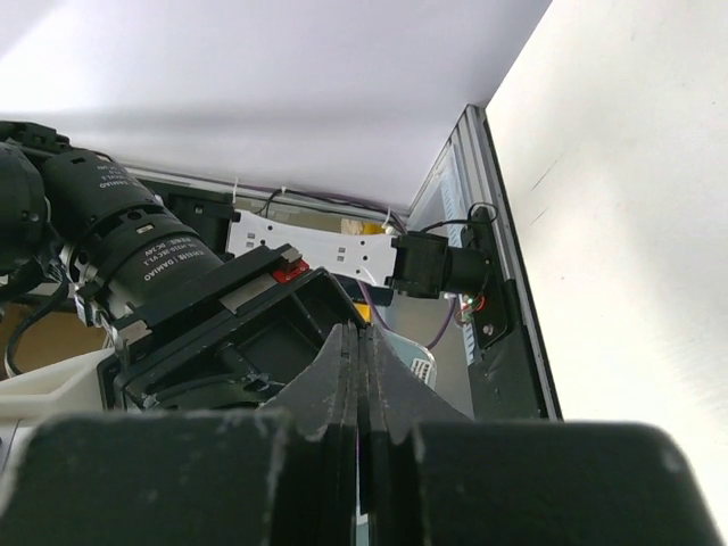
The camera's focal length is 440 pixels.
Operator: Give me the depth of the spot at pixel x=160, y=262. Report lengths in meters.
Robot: Its depth is about 0.19 meters.
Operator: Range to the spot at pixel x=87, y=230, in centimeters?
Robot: It's roughly 20 centimeters from the lens.
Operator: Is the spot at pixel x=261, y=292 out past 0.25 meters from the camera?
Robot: no
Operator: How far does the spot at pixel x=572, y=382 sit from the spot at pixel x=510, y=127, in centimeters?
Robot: Roughly 35 centimeters.
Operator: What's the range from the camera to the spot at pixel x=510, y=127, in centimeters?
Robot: Roughly 59 centimeters from the viewpoint.
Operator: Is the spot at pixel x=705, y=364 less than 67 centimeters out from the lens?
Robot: yes
